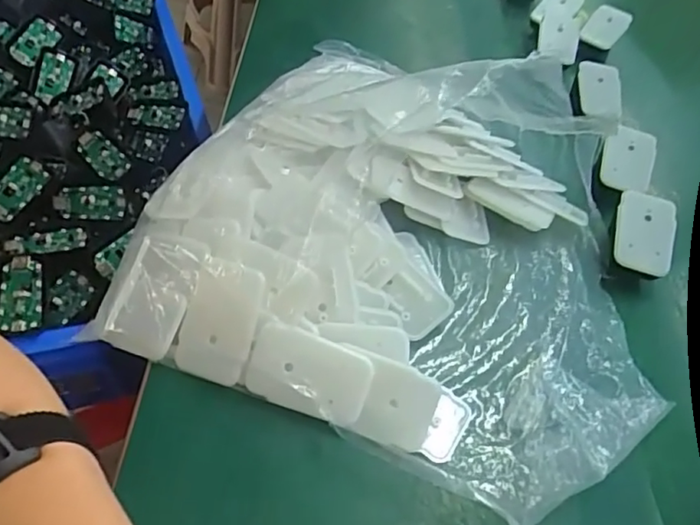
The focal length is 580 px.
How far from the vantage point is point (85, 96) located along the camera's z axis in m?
0.612

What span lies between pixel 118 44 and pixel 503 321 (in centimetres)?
60.3

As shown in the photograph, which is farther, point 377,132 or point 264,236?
point 377,132

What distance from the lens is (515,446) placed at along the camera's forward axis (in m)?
0.332

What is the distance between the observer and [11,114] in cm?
58.6

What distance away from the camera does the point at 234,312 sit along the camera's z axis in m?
0.335

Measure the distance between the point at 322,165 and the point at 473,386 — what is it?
0.183 meters

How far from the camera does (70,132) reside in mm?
584

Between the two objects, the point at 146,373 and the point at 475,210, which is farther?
the point at 475,210

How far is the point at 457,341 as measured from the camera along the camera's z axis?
37.8cm

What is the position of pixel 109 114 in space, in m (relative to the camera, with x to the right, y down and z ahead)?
(-0.259, -0.160, 0.624)

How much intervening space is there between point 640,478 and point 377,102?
0.306 meters

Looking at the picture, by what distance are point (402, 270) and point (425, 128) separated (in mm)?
134

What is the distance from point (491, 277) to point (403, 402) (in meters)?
0.130

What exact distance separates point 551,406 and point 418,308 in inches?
3.93

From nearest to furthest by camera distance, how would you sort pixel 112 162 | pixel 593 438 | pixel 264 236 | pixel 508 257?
1. pixel 593 438
2. pixel 264 236
3. pixel 508 257
4. pixel 112 162

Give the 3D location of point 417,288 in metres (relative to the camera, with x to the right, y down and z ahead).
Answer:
(0.045, 0.018, 0.387)

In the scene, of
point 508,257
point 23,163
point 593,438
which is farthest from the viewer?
point 23,163

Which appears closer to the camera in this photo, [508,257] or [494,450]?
[494,450]

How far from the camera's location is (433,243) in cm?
43.0

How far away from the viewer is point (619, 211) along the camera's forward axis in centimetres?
44.2

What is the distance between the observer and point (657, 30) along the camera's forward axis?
1135 mm

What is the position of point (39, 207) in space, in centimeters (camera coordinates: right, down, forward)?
(-28.8, -5.1, 53.7)
